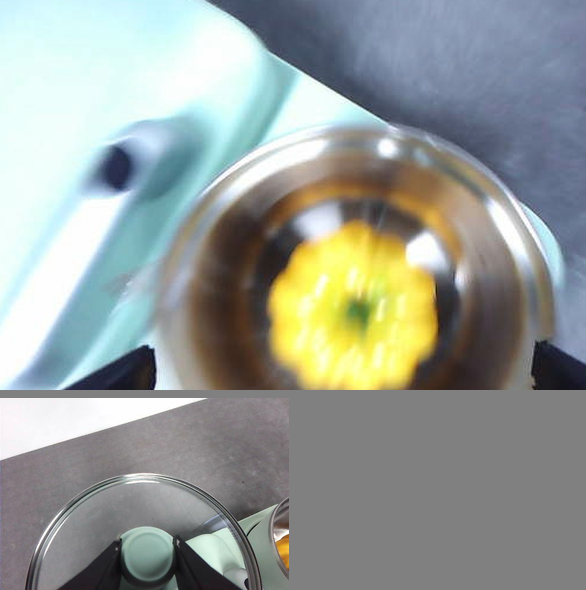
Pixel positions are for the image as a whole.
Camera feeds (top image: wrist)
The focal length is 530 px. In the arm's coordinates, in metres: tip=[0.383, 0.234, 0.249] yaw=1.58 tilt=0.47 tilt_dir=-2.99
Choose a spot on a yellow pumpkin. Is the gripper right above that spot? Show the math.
Yellow pumpkin: pixel (355, 310)
Spot straight below the gripper: (362, 326)
Gap right in the image ≈ -0.003 m
Gap up in the image ≈ 0.007 m
Image right, in the arm's axes = (cos(yaw), sin(yaw)) = (cos(1.58), sin(1.58)) = (-0.009, 1.000)
Image up, in the arm's axes = (-sin(yaw), cos(yaw)) = (-1.000, -0.009)
Move = gap right × image right + gap up × image up = -0.003 × (-0.009, 1.000) + 0.007 × (-1.000, -0.009) = (-0.007, -0.003) m
New position = tip + move = (0.383, 0.234) + (-0.007, -0.003) = (0.376, 0.231) m
Length of the move = √((-0.007)² + (-0.003)²) = 0.008 m
Lined up (within 0.02 m)? 0.008 < 0.02, so yes
